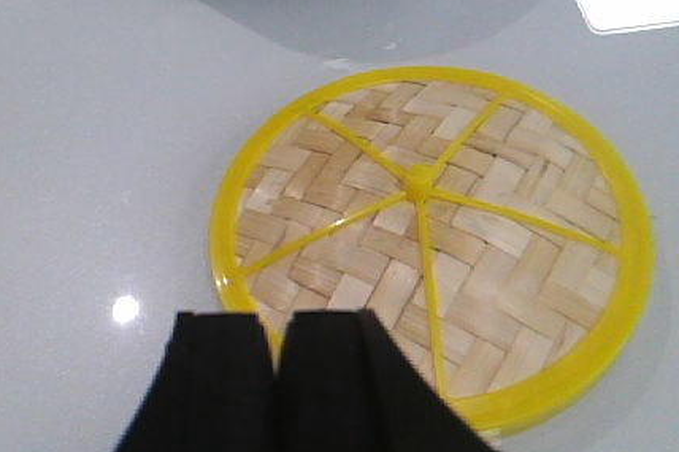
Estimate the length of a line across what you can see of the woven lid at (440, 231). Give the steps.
Real size ≈ 21.5 cm
Edge pixels: (244, 149), (639, 315)
Size in pixels = √((639 − 244)² + (315 − 149)²) = 428 px
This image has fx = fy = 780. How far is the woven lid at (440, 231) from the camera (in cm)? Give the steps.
Depth = focal length × real size ÷ size in pixels = 780 × 21.5 ÷ 428 = 39.2 cm
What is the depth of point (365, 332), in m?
0.109
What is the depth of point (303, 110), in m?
0.455
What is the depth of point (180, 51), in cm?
53.3
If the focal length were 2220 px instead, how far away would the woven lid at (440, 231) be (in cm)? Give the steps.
Depth = focal length × real size ÷ size in pixels = 2220 × 21.5 ÷ 428 = 111.5 cm
